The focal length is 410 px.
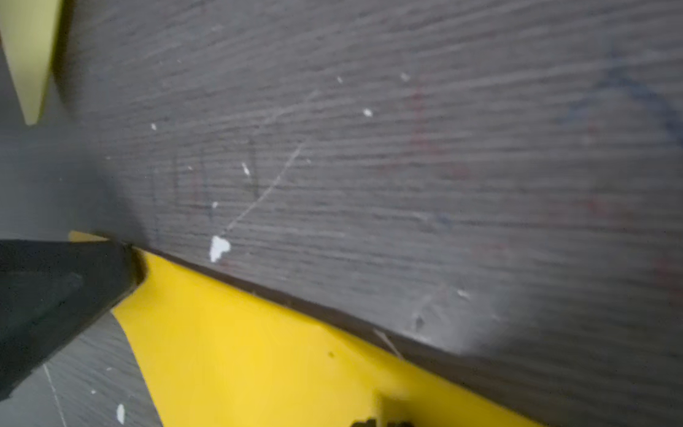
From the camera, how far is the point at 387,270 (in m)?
0.10

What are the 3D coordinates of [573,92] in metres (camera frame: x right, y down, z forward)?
(0.041, -0.020, 0.067)

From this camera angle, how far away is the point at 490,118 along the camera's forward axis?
7.7 cm

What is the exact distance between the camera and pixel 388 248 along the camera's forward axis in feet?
0.32

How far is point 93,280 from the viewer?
14.8cm

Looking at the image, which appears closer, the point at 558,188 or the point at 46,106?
the point at 558,188

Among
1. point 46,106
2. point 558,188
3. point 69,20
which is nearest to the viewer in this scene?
point 558,188

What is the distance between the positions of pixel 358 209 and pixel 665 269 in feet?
0.21

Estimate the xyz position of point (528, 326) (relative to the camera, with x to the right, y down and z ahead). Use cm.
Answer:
(3.7, 2.1, 7.7)

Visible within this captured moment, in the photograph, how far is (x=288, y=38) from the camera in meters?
0.11

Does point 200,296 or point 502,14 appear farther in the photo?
point 200,296

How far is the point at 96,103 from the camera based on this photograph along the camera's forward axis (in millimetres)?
177

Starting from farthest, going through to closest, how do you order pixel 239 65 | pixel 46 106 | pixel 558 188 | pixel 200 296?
pixel 46 106 > pixel 200 296 > pixel 239 65 > pixel 558 188

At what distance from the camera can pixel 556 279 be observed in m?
0.07

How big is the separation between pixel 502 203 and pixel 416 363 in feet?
0.14

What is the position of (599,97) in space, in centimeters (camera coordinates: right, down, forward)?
(4.4, -1.8, 6.5)

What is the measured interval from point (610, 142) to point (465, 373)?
0.172 ft

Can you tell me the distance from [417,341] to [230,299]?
64mm

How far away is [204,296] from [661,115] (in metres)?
0.13

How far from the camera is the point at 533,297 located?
76 millimetres

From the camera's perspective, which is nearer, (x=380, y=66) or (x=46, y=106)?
(x=380, y=66)

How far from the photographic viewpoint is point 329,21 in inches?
3.88
